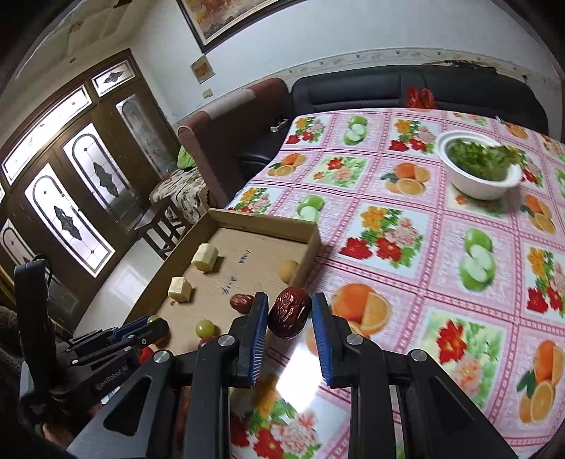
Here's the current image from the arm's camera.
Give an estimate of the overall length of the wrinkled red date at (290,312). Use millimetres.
31 millimetres.
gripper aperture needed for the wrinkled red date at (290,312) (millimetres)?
20 millimetres.
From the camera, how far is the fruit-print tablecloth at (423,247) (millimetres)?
216 millimetres.
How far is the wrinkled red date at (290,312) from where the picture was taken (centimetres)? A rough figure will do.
11 centimetres.
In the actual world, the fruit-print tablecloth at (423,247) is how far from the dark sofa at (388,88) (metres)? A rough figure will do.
1.27 metres.
